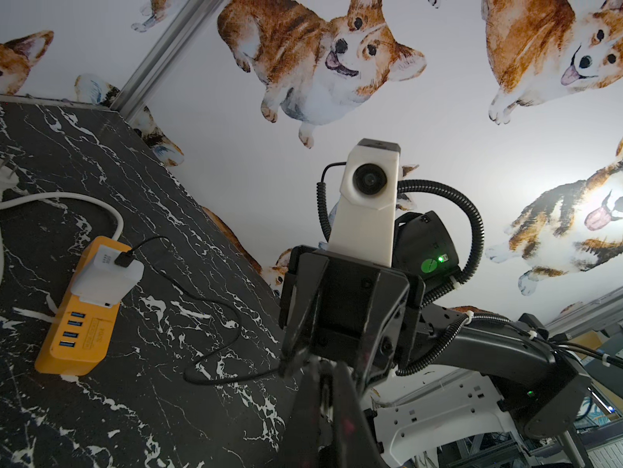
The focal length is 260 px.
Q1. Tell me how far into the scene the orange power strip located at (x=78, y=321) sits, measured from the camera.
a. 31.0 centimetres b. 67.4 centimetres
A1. a

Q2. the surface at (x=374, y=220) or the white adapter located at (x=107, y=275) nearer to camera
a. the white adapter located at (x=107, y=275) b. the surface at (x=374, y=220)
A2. b

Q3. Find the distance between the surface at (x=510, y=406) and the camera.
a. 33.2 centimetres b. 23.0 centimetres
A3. a

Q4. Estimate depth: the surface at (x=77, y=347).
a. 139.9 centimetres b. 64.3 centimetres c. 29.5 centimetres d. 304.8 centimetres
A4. c

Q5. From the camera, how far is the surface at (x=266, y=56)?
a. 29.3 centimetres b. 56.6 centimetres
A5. b

